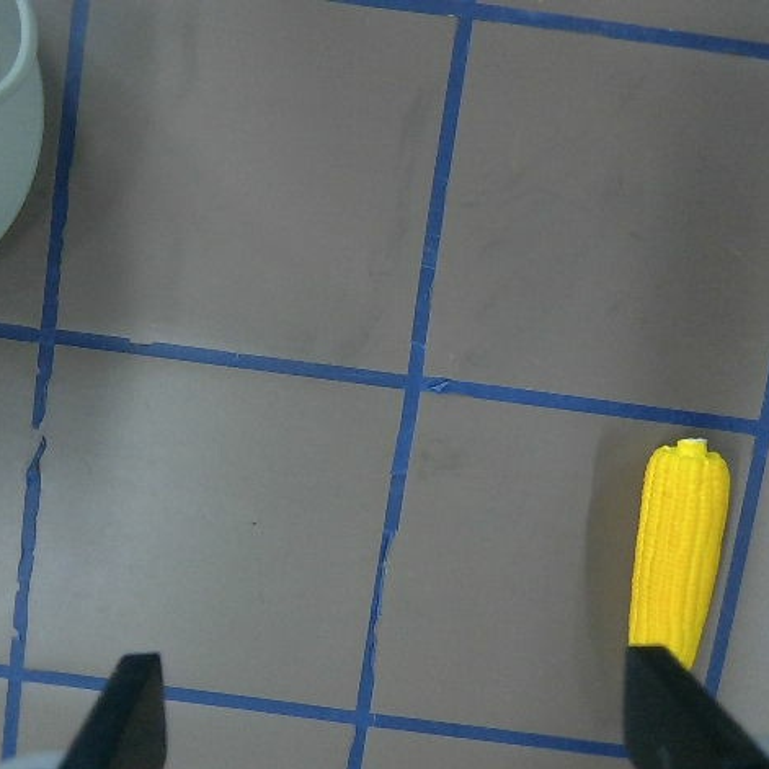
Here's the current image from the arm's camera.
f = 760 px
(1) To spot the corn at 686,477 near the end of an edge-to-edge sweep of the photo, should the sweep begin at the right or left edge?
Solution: Left
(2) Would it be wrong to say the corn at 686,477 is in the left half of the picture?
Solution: Yes
